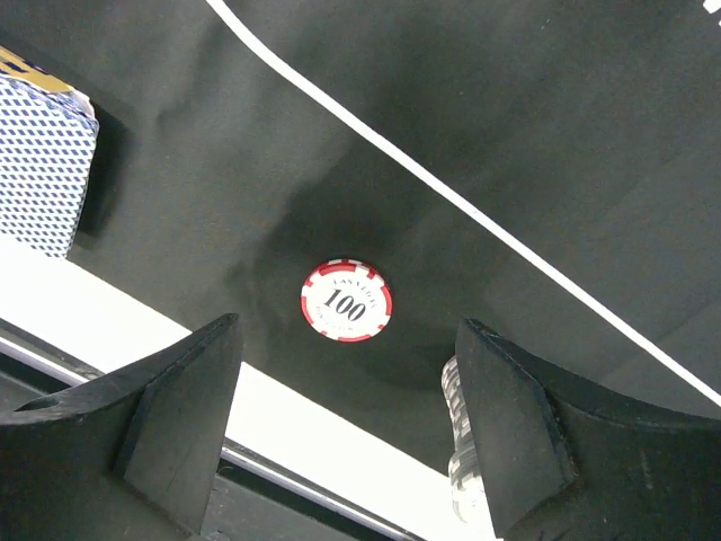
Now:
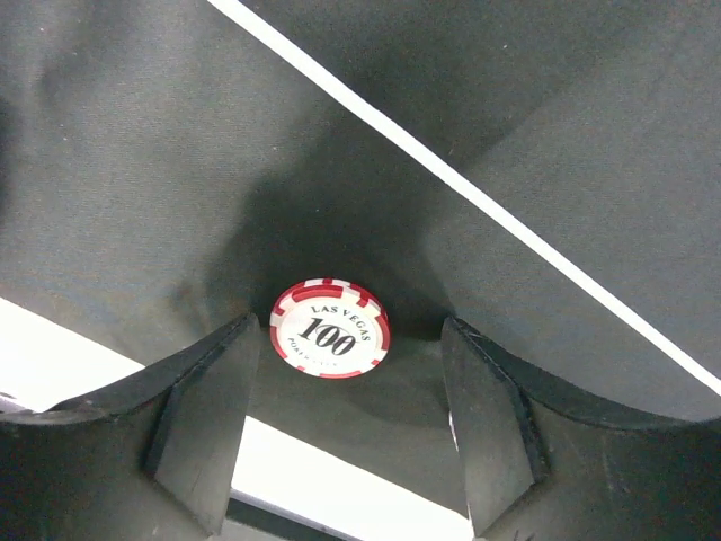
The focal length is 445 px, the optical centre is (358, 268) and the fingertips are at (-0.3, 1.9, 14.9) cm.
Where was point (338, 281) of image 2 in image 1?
[353, 260]
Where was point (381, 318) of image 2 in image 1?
[385, 288]
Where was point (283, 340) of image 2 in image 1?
[311, 308]
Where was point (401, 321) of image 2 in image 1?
[401, 293]
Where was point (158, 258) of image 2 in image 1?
[221, 245]
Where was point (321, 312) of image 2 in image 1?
[340, 284]
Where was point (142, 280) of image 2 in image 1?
[207, 262]
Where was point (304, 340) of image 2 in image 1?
[327, 308]
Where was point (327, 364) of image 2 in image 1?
[343, 329]
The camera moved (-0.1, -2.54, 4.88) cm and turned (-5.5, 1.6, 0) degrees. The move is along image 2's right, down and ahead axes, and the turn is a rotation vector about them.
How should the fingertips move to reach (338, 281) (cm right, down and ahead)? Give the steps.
Same point in image 1: (353, 260)
Lens distortion: small
Without the rotation = (353, 260) rotated by (5.5, -1.6, 0) degrees = (340, 217)
Disparity in y = 217 - 281 = -64 px
Pixels from centre = 217 - 268 = -51 px
Depth = (focal length · move down - pixels from centre · move ahead) / disparity = (445 · (-2.54) - (-51) · 4.88) / (-64) = (-1130.3 - (-248.88)) / (-64) = -881.42 / (-64) = 13.8 cm
Right of the camera = (x - centre x) · depth / focal length = (338 - 358) · 13.8 / 445 = -0.6 cm
Down from the camera = (y - centre y) · depth / focal length = (281 - 268) · 13.8 / 445 = 0.4 cm
Offset = (right, down, depth) - fingertips = (-0.6, 0.4, 13.8) - (-0.3, 1.9, 14.9) = (-0.3, -1.5, -1.1) cm
Between the fingers? no
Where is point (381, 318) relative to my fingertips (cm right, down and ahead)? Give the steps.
Same point in image 1: (385, 288)
Lens distortion: small
Without the rotation = (385, 288) rotated by (5.5, -1.6, 0) degrees = (373, 245)
Disparity in y = 245 - 318 = -73 px
Pixels from centre = 245 - 268 = -23 px
Depth = (focal length · move down - pixels from centre · move ahead) / disparity = (445 · (-2.54) - (-23) · 4.88) / (-73) = (-1130.3 - (-112.24)) / (-73) = -1018.06 / (-73) = 13.9 cm
Right of the camera = (x - centre x) · depth / focal length = (381 - 358) · 13.9 / 445 = 0.7 cm
Down from the camera = (y - centre y) · depth / focal length = (318 - 268) · 13.9 / 445 = 1.6 cm
Offset = (right, down, depth) - fingertips = (0.7, 1.6, 13.9) - (-0.3, 1.9, 14.9) = (1.0, -0.3, -1.0) cm
Between the fingers? yes
